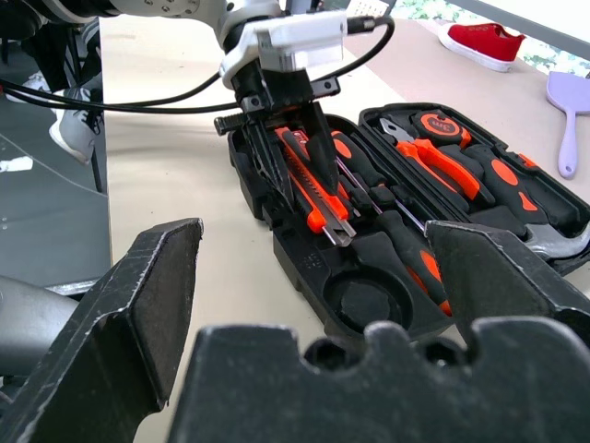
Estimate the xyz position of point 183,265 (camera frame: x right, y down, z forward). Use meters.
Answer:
(-0.025, 0.011, 0.084)

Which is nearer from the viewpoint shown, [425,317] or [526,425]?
[526,425]

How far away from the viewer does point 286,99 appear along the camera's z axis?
9.85 inches

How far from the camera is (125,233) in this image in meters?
0.263

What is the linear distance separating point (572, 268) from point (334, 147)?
0.699 ft

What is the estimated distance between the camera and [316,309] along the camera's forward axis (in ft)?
0.750

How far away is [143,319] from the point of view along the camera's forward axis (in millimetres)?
61

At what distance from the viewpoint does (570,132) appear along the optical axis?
473mm

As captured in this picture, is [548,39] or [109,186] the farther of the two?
[548,39]

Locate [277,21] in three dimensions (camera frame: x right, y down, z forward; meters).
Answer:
(-0.007, -0.106, 0.194)

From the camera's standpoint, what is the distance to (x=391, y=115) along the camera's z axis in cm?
40.9

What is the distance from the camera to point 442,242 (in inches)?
3.73

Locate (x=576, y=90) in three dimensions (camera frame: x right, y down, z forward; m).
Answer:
(0.439, -0.198, 0.558)

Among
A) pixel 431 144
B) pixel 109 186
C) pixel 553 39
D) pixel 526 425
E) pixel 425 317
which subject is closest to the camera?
pixel 526 425

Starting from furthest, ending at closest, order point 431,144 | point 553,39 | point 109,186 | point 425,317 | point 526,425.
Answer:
1. point 553,39
2. point 431,144
3. point 109,186
4. point 425,317
5. point 526,425

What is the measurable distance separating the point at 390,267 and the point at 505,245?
0.181 metres

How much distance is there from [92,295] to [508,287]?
7.4cm

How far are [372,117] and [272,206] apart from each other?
0.204 meters

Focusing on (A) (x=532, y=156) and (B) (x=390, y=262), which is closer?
(B) (x=390, y=262)

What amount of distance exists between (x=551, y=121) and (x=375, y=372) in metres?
0.601

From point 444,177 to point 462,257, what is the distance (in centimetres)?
27.3

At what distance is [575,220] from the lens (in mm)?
305

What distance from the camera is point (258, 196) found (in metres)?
0.279
